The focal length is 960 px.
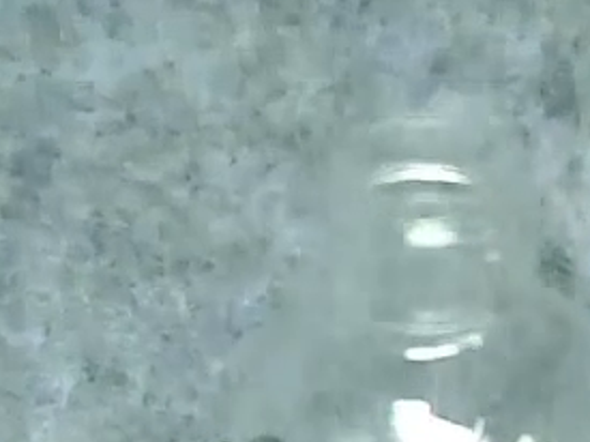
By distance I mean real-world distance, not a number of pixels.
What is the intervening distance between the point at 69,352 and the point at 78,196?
0.02 m

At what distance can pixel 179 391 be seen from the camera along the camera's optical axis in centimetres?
13.3

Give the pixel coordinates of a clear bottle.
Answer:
(423, 419)

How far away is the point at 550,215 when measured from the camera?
11.9 centimetres

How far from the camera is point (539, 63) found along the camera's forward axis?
0.12 metres

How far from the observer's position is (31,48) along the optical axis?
0.405 ft

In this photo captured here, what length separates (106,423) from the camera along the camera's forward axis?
0.14 m

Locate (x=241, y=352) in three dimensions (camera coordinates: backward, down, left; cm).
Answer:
(-13.0, 1.8, 0.7)

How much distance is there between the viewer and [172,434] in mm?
135

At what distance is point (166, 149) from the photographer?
0.408ft

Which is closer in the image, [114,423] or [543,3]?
[543,3]

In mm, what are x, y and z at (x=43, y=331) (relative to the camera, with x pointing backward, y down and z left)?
(-133, 15, 33)

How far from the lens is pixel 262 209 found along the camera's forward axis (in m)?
0.12

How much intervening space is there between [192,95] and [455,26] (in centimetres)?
3.3

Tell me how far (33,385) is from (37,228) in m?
0.02

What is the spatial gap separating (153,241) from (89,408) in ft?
0.09
